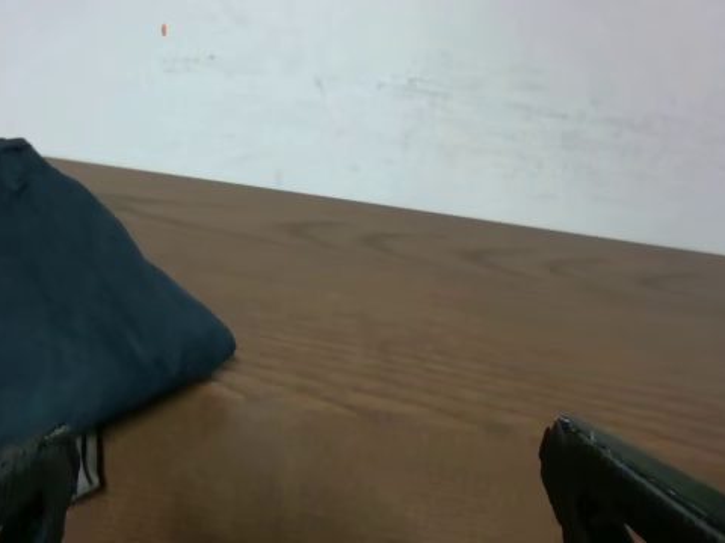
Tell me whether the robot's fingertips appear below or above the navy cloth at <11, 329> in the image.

Below.

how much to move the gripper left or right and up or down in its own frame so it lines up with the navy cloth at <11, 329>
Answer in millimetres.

Left: 163 millimetres, down: 73 millimetres.

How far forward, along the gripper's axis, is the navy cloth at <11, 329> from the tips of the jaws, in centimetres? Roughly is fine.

Approximately 15 centimetres.

